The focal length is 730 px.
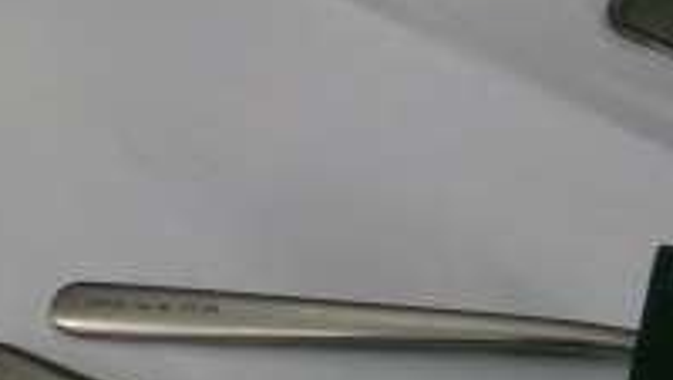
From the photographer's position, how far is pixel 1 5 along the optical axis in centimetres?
23.2

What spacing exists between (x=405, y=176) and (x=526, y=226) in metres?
0.029

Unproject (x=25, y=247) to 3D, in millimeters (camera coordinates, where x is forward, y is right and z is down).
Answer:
(166, -75, 14)

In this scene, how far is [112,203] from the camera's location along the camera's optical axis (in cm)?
17.5

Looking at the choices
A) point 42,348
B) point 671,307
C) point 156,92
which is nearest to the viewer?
point 671,307

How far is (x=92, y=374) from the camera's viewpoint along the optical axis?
14.4cm

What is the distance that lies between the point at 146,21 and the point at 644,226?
0.484 ft

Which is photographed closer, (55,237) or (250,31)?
(55,237)

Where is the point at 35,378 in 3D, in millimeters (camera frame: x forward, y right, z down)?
(137, -60, 38)

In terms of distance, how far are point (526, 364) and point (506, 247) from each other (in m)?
0.028

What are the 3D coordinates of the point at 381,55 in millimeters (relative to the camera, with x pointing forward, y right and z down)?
(210, 12, -37)

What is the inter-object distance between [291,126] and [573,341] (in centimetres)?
8.5

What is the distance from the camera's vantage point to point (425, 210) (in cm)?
17.4

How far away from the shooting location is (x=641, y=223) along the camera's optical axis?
172 mm

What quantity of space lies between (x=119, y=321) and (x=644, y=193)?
120 millimetres

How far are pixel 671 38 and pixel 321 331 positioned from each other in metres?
0.124

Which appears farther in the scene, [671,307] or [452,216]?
[452,216]

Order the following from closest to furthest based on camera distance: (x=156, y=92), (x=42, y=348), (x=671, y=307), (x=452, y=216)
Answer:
(x=671, y=307), (x=42, y=348), (x=452, y=216), (x=156, y=92)

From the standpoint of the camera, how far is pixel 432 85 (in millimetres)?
201

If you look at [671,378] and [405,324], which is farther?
[405,324]

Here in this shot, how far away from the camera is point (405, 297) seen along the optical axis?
0.521 ft

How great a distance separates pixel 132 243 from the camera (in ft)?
0.548

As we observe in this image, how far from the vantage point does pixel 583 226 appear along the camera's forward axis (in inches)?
6.74
